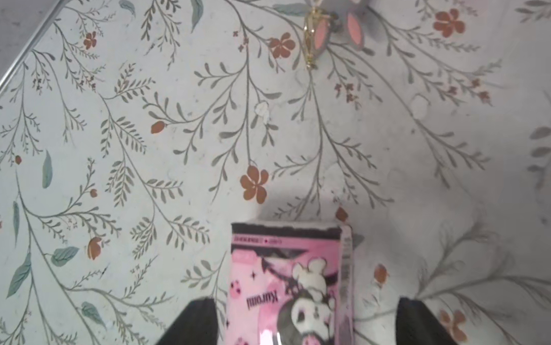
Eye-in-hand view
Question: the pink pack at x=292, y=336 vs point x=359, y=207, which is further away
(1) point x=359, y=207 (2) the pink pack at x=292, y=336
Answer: (1) point x=359, y=207

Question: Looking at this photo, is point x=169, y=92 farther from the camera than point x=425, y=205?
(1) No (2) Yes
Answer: (2) Yes

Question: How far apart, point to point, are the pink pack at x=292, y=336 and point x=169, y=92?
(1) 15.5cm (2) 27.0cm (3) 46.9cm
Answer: (1) 15.5cm

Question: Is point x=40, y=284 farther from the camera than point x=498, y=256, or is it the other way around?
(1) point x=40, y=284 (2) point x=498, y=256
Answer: (1) point x=40, y=284

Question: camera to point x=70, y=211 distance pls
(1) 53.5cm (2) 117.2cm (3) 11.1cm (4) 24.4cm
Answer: (4) 24.4cm

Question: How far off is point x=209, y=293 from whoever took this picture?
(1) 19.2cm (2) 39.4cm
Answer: (1) 19.2cm

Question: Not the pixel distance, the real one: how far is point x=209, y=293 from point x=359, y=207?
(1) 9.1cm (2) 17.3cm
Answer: (1) 9.1cm

